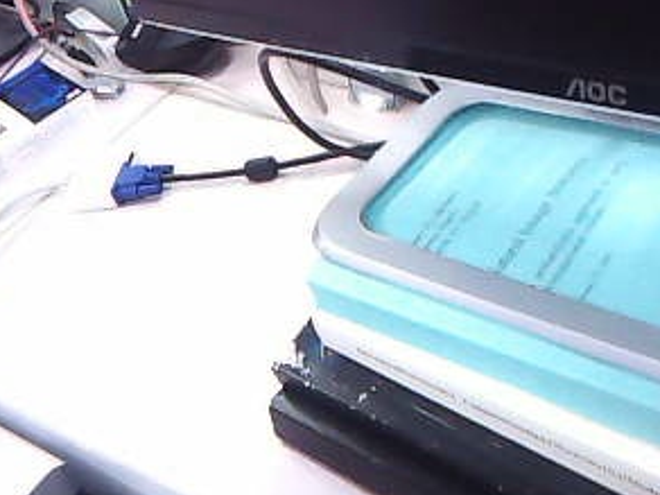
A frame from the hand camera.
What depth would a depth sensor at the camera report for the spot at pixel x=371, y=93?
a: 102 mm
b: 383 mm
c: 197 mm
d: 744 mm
d
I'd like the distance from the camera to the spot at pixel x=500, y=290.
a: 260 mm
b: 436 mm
b
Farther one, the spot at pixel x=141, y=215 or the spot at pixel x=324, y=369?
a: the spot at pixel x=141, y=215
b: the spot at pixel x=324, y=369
a
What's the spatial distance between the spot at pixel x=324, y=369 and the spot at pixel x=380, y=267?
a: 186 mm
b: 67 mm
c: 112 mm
b
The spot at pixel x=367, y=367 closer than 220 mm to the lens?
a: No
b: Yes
a
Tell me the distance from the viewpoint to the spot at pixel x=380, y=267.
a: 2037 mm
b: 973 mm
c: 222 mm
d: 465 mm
d
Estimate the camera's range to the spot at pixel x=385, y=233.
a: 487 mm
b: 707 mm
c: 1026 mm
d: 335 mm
a
